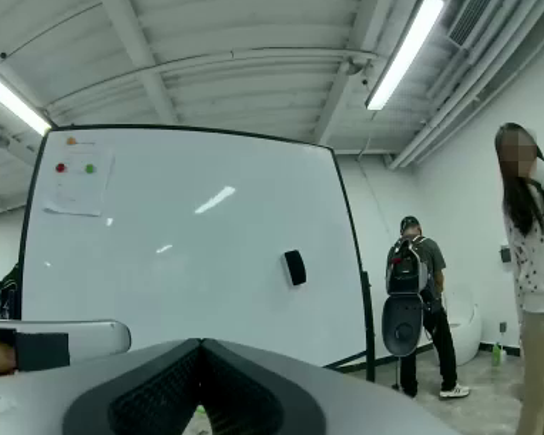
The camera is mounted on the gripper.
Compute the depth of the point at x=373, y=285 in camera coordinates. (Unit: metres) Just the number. 2.282
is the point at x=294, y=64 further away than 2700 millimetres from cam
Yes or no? no
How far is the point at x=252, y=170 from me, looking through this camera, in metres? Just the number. 0.730
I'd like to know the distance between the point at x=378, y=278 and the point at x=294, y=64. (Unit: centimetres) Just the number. 220.4
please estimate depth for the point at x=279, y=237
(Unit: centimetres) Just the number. 69.1
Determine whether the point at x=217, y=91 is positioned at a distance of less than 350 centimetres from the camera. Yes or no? yes
